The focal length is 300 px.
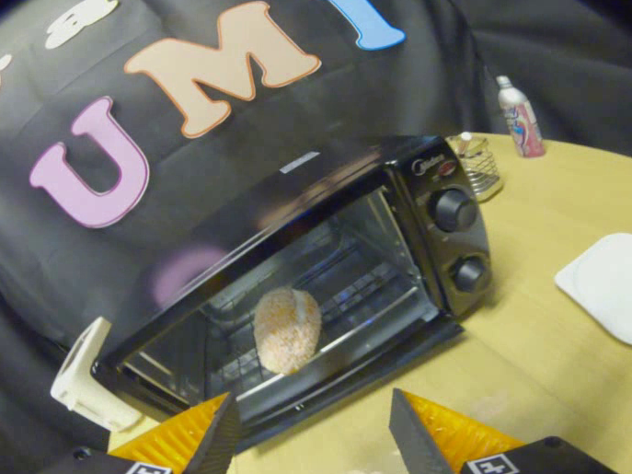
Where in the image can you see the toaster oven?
[308,281]

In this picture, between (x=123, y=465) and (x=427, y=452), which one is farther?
(x=427, y=452)

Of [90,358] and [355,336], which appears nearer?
[355,336]

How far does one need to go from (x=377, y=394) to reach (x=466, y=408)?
0.084m

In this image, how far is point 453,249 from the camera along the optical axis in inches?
8.80

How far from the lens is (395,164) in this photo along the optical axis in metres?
0.184

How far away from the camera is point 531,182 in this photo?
1.402 ft

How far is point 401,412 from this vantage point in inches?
4.33

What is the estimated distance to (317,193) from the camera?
0.196m

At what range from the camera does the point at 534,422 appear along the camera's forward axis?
0.136 m

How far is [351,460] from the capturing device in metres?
0.177

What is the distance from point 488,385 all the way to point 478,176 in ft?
1.225

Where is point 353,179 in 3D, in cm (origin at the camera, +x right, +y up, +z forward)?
(2.3, 4.2, 18.7)

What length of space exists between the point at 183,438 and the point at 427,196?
0.210m

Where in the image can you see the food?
(287,329)

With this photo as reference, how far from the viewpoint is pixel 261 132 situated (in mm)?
627

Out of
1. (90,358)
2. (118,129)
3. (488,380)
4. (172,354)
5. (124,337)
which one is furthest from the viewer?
(118,129)

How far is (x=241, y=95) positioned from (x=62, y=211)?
53.2 centimetres

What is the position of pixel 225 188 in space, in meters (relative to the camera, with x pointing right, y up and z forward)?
(-0.200, 0.130, 0.651)
